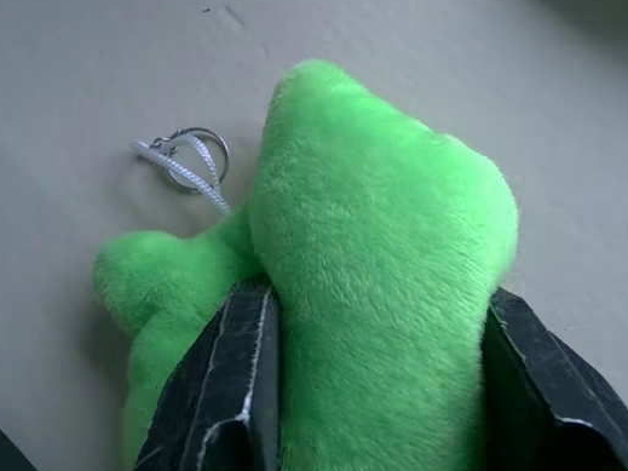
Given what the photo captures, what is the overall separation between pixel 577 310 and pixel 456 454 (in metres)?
0.060

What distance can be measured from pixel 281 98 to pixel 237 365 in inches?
2.29

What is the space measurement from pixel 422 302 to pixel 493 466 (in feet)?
0.089

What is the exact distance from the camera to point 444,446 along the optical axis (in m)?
0.072

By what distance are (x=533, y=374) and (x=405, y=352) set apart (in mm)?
18

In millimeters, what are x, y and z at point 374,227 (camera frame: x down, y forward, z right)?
(-1, 80, 10)

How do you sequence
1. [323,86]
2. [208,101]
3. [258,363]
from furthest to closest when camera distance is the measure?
[208,101] > [323,86] > [258,363]

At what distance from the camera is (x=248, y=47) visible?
150mm

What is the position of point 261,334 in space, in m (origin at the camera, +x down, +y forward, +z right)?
(0.015, 0.071, -0.008)

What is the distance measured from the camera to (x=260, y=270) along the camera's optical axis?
0.343 feet

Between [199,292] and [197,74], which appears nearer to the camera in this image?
[199,292]

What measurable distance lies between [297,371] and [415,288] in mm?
24

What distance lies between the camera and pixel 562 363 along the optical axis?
0.066m

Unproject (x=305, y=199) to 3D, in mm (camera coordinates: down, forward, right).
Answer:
(-6, 85, -1)

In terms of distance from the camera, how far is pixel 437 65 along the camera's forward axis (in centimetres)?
13.7

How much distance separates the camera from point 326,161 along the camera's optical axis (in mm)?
87

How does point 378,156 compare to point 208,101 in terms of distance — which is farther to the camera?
point 208,101

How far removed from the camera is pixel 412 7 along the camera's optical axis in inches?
5.64

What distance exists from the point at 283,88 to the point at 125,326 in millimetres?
63

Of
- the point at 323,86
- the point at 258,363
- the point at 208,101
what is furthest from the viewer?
the point at 208,101

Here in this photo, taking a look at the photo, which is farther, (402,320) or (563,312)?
(563,312)

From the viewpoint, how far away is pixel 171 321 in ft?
0.323

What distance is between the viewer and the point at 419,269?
0.077 meters
